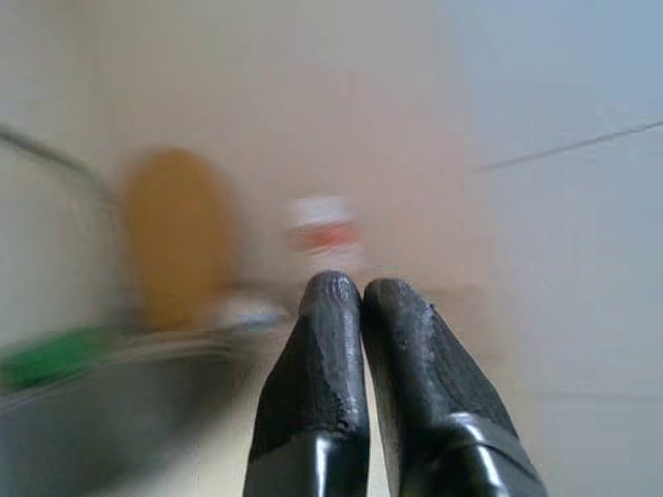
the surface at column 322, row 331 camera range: 7.2 cm.
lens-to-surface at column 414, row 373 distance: 6.5 cm.
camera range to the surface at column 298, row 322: 7.9 cm.
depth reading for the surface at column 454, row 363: 6.7 cm.
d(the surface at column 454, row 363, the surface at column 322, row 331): 2.2 cm.
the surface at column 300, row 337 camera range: 7.3 cm.
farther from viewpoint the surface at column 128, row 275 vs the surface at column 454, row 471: The surface at column 128, row 275.
